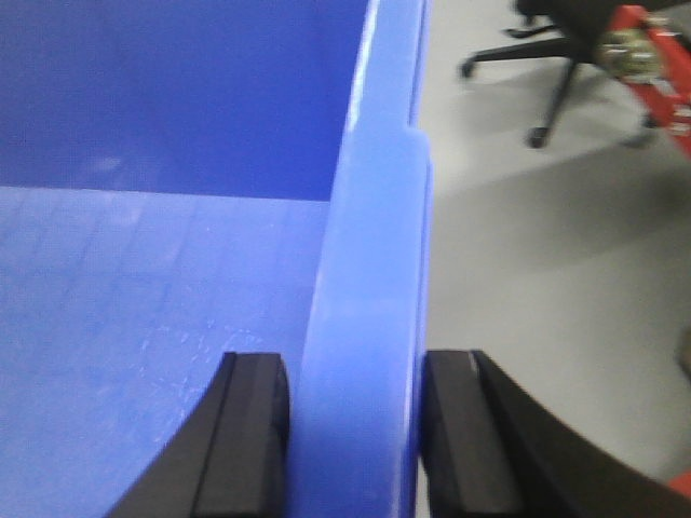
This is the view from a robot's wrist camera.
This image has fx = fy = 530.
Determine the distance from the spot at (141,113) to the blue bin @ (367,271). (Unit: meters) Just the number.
0.209
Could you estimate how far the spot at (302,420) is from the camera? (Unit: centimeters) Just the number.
10.3
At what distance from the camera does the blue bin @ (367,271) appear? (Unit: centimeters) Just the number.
11.9
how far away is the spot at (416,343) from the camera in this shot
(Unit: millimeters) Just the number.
109
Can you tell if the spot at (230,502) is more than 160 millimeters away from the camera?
no
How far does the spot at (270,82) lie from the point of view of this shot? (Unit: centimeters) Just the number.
25.2
